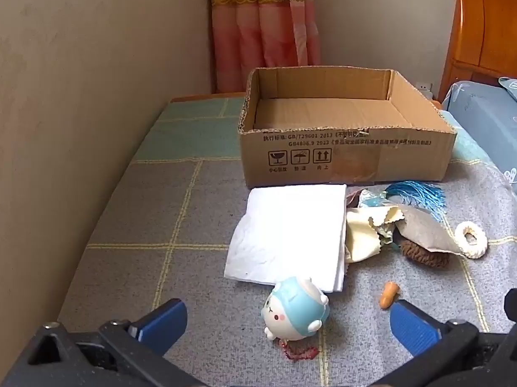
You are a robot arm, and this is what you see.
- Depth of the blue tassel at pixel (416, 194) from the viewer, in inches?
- 14.1 in.
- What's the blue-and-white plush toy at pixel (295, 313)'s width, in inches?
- Maybe 1.8 in.
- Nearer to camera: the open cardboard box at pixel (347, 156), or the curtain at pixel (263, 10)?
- That's the open cardboard box.
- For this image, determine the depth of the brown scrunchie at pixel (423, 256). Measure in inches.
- Estimated at 10.5 in.
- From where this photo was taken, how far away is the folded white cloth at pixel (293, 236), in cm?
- The folded white cloth at pixel (293, 236) sits about 28.0 cm away.
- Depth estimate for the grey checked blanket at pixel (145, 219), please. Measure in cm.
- Its depth is about 33.5 cm.
